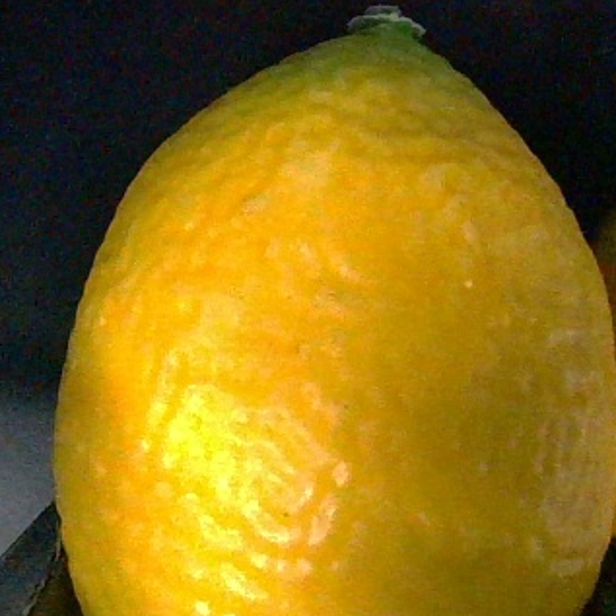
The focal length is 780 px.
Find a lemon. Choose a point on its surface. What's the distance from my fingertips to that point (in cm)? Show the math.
Where the fingertips would meet: at (312, 517), depth ≈ 10.0 cm
Lemon: at (339, 407), depth ≈ 6.5 cm
Forward = object depth - fingertip depth = 6.5 - 10.0 = -3.5 cm
Right of the fingertips ≈ -0.1 cm
Down from the fingertips ≈ -1.7 cm
Straight-line distance = sqrt(forward^2 + right^2 + down^2) = sqrt((-3.5)^2 + (-0.1)^2 + (-1.7)^2) = 3.9 cm
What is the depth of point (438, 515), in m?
0.066
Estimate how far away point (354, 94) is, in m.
0.072
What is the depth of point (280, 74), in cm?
7.8
